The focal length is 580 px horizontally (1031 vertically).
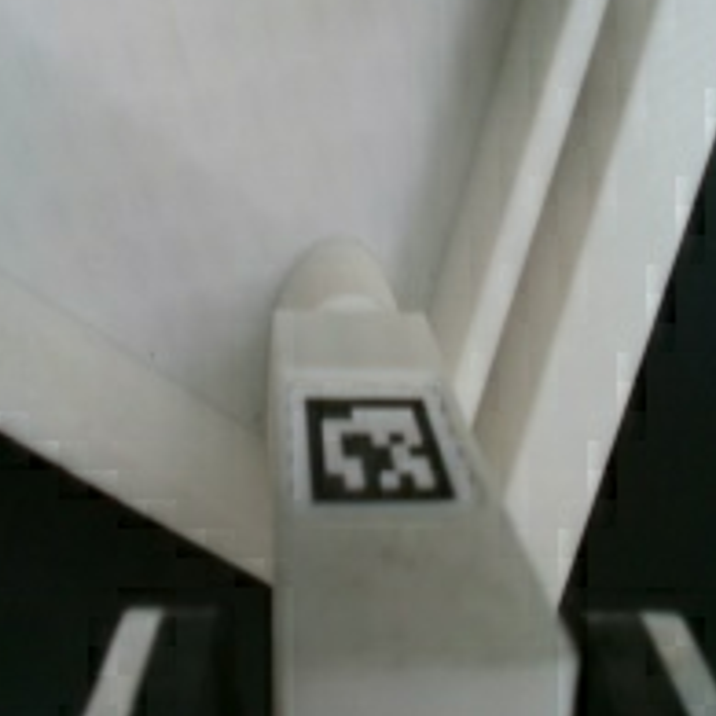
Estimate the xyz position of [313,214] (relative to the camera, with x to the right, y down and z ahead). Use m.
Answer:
(-0.011, -0.020, 0.141)

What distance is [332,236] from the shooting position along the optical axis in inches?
5.63

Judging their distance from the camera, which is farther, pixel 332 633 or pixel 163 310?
pixel 163 310

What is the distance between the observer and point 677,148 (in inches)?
4.74

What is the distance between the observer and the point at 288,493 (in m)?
0.081

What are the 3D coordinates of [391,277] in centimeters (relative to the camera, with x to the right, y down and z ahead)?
(0.8, -1.2, 14.7)

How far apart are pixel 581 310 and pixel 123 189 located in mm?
104

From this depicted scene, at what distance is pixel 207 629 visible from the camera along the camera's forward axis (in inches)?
3.20

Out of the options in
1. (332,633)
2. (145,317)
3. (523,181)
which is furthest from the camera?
(145,317)

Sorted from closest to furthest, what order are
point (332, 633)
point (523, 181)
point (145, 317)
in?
point (332, 633), point (523, 181), point (145, 317)

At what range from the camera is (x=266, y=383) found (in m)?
0.148

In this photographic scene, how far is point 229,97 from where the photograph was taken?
0.133 m

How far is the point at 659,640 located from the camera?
80mm

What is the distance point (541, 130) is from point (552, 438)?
39mm

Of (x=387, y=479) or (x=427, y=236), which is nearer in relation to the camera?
(x=387, y=479)

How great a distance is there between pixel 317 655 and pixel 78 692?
0.124 meters

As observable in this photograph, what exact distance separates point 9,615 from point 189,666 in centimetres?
10.1

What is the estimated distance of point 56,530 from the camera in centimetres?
14.8

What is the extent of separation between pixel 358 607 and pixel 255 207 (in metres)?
0.083

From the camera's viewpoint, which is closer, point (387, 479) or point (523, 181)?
point (387, 479)

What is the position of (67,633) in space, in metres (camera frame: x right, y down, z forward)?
(-0.077, 0.041, 0.155)

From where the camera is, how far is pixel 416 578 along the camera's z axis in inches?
2.84

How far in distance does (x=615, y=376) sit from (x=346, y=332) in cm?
6.1
